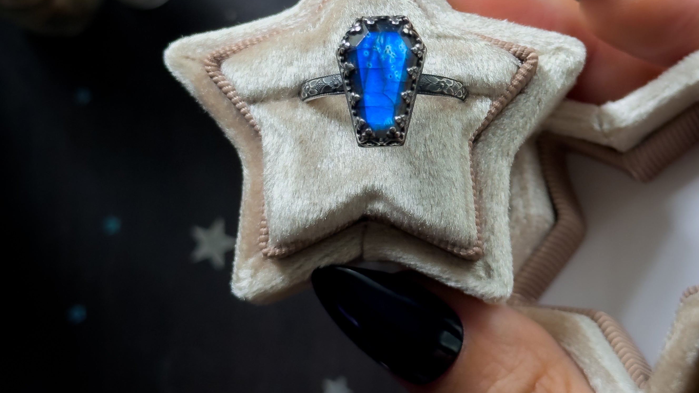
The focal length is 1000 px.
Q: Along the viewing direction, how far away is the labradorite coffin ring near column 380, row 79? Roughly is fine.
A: approximately 5 inches
